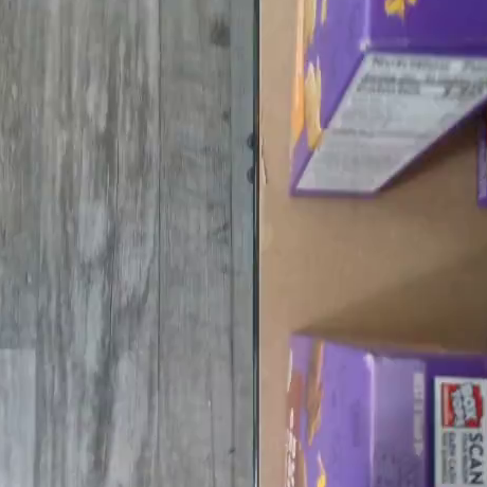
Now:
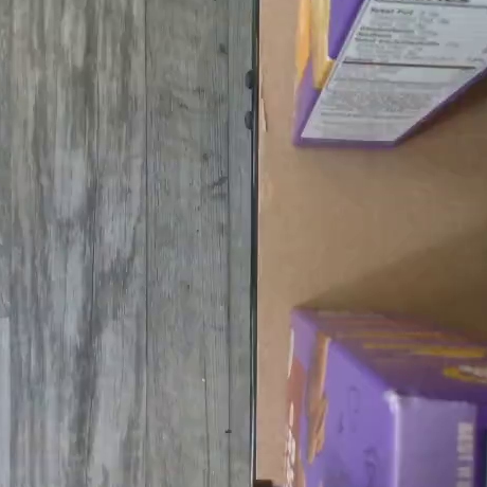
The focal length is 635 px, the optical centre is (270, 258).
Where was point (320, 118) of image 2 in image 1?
[312, 173]
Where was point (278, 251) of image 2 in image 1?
[277, 285]
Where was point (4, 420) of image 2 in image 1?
[29, 442]
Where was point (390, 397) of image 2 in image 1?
[367, 357]
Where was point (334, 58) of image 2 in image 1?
[324, 129]
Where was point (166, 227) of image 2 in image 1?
[176, 267]
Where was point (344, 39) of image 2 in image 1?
[332, 115]
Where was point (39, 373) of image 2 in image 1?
[62, 399]
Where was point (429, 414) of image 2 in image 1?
[394, 368]
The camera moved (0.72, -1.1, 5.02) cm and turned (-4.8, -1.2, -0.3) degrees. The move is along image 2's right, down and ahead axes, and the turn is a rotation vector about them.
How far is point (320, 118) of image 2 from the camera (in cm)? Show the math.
In image 1: (312, 173)
Lens distortion: small
With the camera's turn undone = (312, 173) rotated by (4.8, 1.2, 0.3) degrees = (327, 118)
Disparity in x = 327 − 320 = 7 px, too small to triangulate
Depth by eye ≈ 24.2 cm
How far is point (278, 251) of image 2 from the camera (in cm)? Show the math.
In image 1: (277, 285)
Lens distortion: small
With the camera's turn undone = (277, 285) rotated by (4.8, 1.2, 0.3) degrees = (290, 232)
Disparity in y = 232 − 251 = -19 px
Pixels from centre = 232 − 258 = -26 px
Depth = (focal length × move down − pixels from centre × move ahead) / disparity = (635 × (-1.1) − (-26) × 5.02) / (-19) = (-698.5 − (-130.52)) / (-19) = -567.98 / (-19) = 29.9 cm
